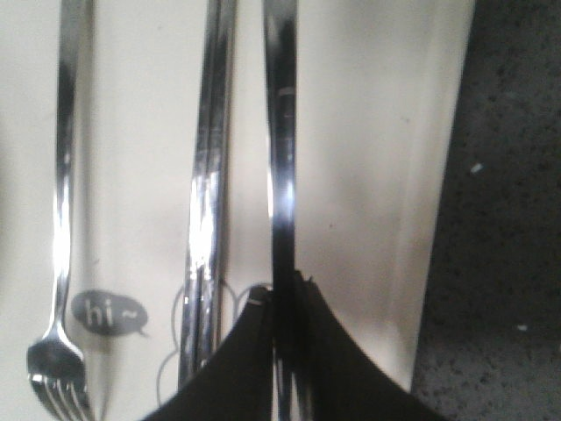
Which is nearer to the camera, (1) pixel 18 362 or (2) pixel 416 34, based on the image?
(2) pixel 416 34

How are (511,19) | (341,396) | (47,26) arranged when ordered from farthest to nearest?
(47,26) → (511,19) → (341,396)

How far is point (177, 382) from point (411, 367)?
88 millimetres

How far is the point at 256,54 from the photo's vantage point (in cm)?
14.7

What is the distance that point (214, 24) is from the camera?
5.78 inches

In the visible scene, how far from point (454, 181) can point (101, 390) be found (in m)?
0.16

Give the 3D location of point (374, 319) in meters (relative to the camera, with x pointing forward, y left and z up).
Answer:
(0.152, -0.034, -0.042)

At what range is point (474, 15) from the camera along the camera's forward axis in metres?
0.14

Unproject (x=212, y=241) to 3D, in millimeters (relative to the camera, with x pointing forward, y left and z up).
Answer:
(158, 24, -15)

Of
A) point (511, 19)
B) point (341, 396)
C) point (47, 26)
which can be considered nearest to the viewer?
point (341, 396)

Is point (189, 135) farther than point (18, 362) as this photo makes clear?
No

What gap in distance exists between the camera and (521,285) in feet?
0.47

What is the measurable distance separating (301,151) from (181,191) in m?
0.05

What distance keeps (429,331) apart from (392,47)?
0.10 metres

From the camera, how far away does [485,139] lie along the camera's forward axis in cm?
14.0

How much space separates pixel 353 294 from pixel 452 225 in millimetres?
41

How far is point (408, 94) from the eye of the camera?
140mm

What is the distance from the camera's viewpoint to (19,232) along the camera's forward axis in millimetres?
171

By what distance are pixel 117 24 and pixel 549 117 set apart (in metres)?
0.15

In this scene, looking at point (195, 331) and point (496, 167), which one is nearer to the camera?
point (496, 167)

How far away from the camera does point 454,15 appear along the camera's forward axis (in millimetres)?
134

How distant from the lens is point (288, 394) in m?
0.10

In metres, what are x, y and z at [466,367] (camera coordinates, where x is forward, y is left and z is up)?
(0.150, -0.065, -0.058)
